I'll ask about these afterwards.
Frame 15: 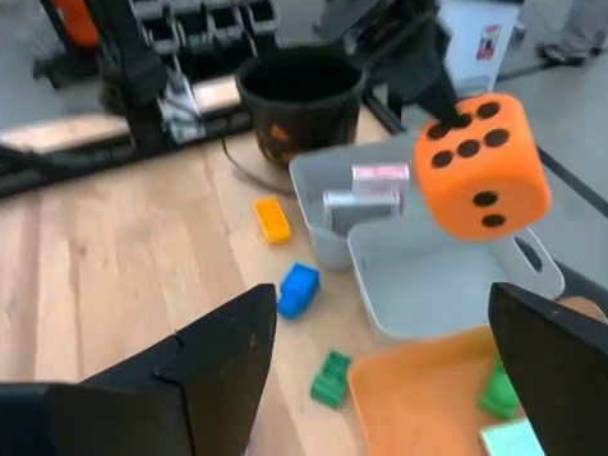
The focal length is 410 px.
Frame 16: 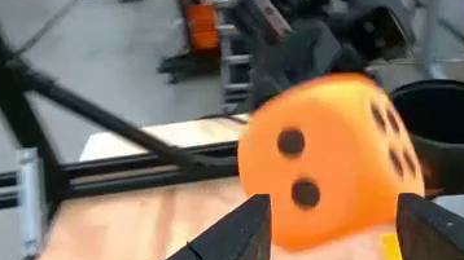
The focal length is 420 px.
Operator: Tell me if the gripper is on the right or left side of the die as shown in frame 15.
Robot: left
